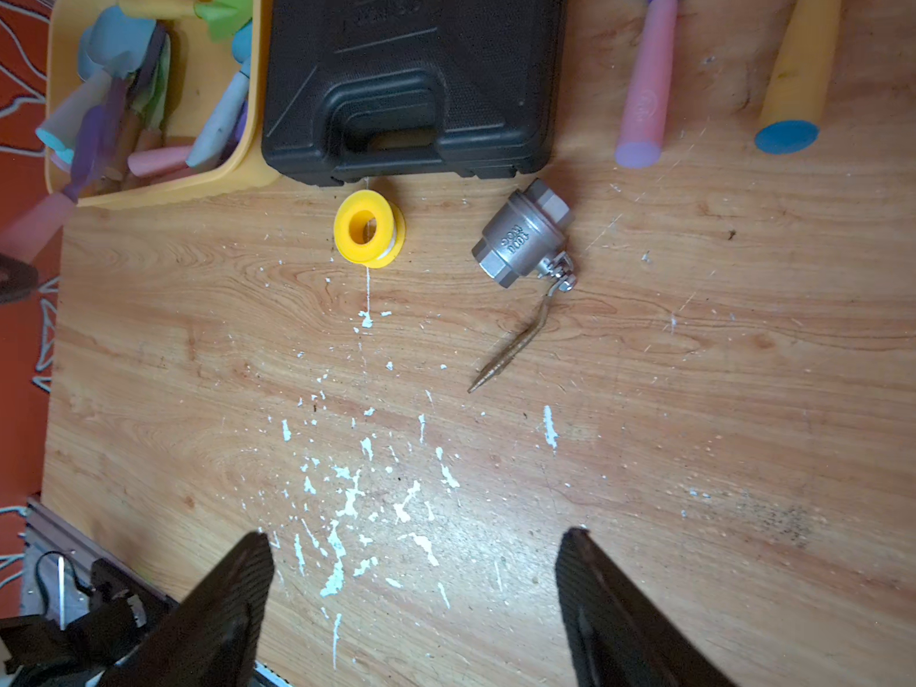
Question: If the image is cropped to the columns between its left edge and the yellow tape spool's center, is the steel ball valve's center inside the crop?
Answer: no

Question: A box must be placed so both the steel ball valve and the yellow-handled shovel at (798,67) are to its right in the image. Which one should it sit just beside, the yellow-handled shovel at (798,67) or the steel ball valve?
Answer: the steel ball valve

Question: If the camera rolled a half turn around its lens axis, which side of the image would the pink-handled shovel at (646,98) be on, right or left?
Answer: left

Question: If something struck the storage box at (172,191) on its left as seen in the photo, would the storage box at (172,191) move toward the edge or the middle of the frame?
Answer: the middle

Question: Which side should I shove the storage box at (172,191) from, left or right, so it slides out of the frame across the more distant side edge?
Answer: left

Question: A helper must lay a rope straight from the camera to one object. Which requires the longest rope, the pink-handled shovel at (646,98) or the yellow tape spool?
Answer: the yellow tape spool

